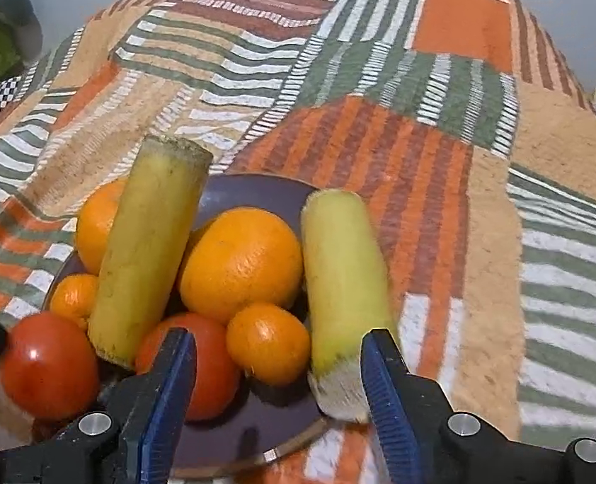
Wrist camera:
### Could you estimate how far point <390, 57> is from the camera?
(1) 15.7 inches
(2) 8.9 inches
1

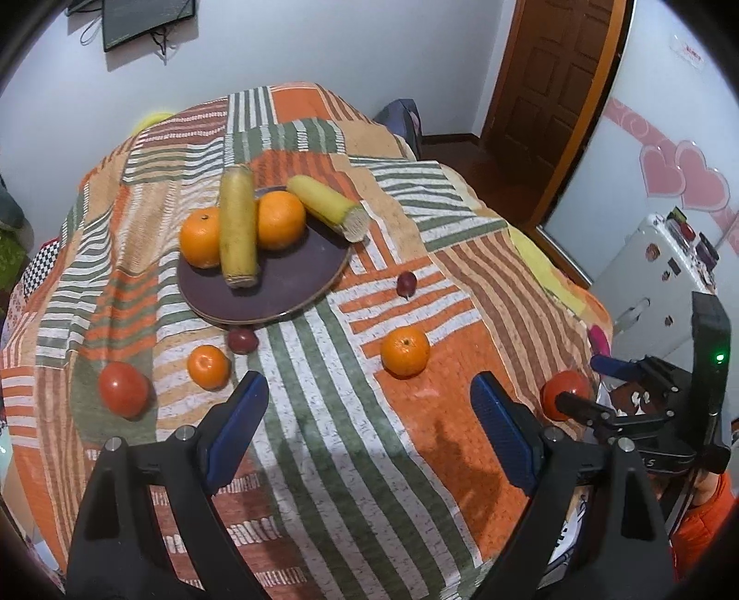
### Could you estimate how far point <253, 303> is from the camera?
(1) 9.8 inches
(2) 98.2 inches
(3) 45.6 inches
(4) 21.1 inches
1

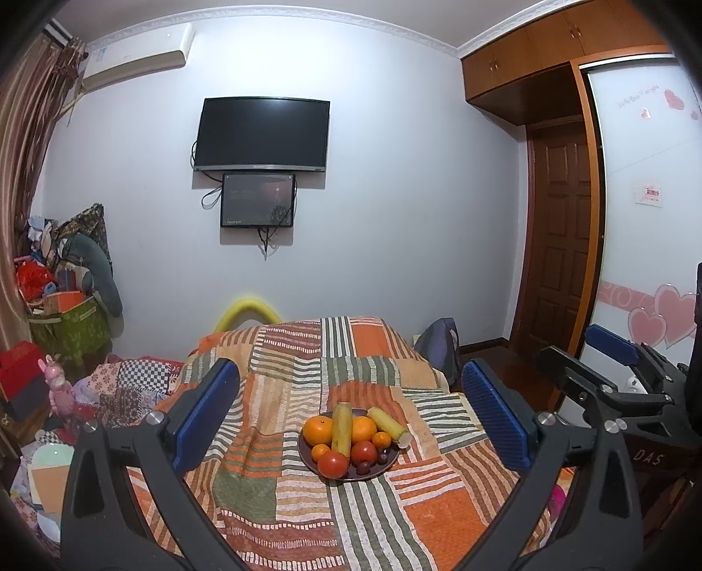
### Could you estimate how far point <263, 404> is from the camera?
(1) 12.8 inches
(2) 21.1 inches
2

